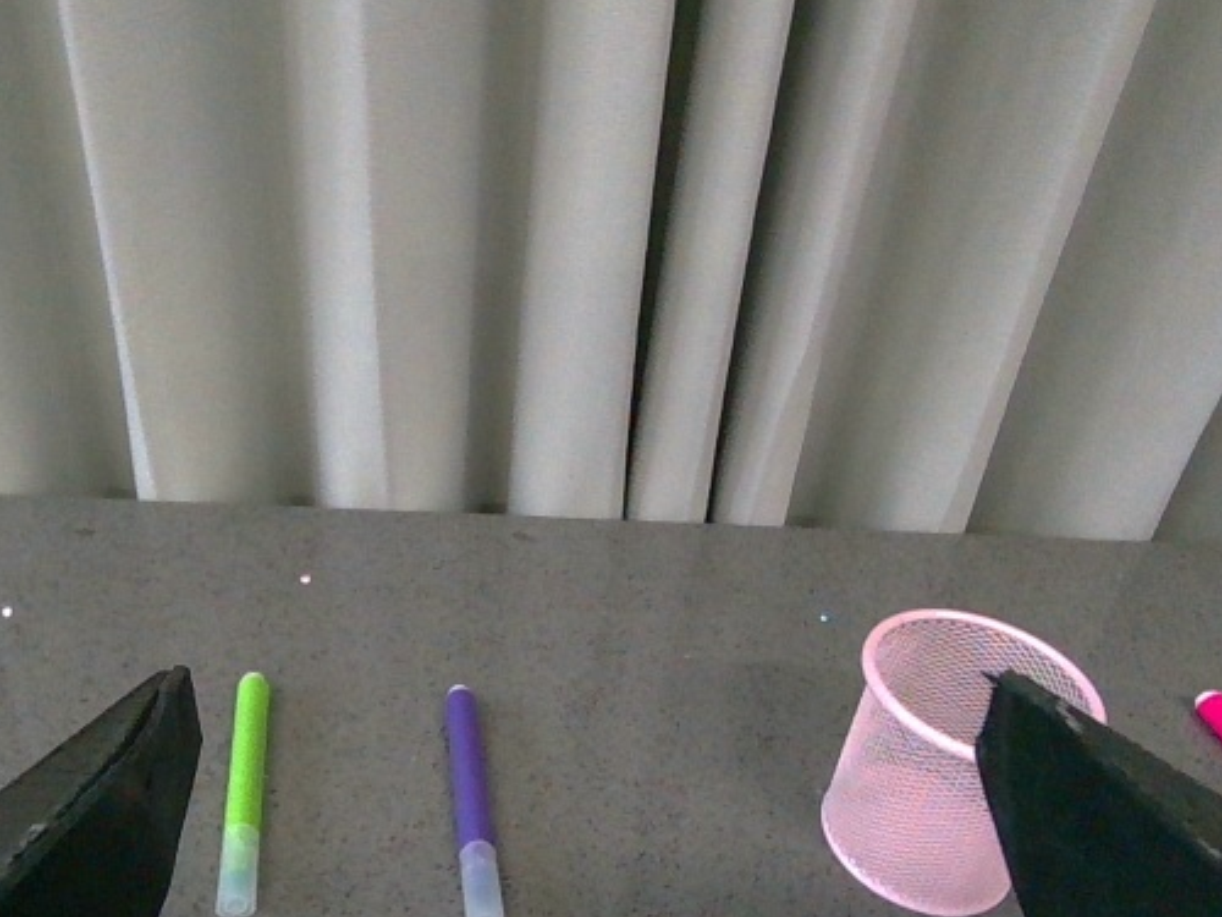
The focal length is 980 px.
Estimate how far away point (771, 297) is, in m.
0.585
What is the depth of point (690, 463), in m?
0.646
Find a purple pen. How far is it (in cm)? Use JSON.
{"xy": [472, 810], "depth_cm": 42.9}
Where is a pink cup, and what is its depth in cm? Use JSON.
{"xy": [942, 761], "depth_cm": 36.3}
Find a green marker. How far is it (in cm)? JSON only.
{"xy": [240, 793], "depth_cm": 42.9}
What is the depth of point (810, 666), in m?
0.544
